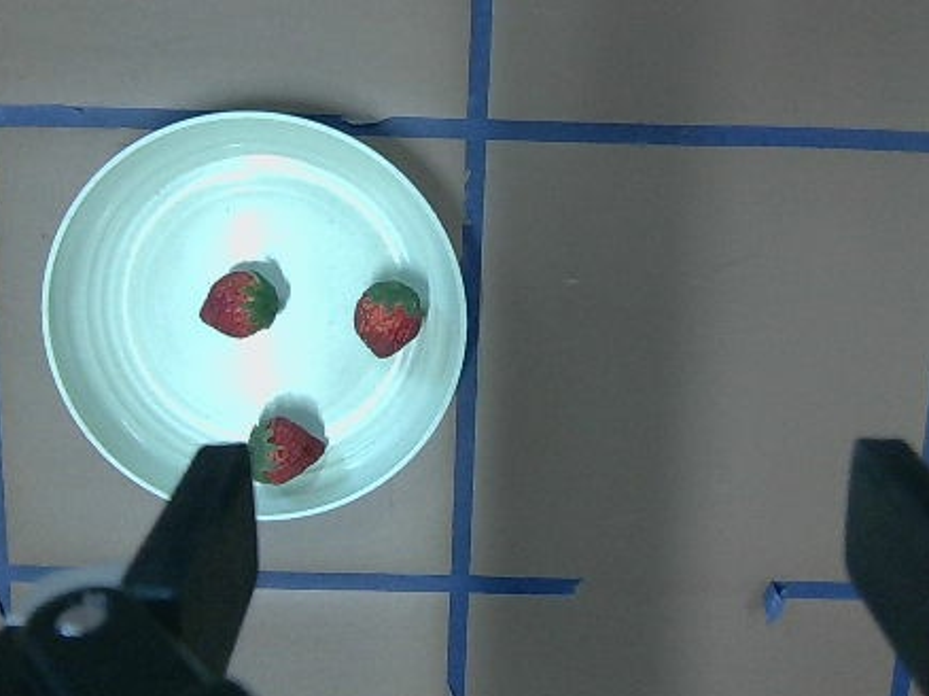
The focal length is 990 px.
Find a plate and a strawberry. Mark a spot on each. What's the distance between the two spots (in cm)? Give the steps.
Plate: at (221, 192), depth: about 46.7 cm
Strawberry: at (387, 319), depth: about 45.6 cm
Gap in the image plane: about 9.8 cm
Depth gap = 46.7 - 45.6 = 1.1 cm
Straight-line distance = sqrt(gap in the image plane^2 + depth gap^2) = sqrt(9.8^2 + 1.1^2) = 9.9 cm
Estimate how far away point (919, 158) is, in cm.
47.7
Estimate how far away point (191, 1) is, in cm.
45.8
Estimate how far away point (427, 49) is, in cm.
46.4
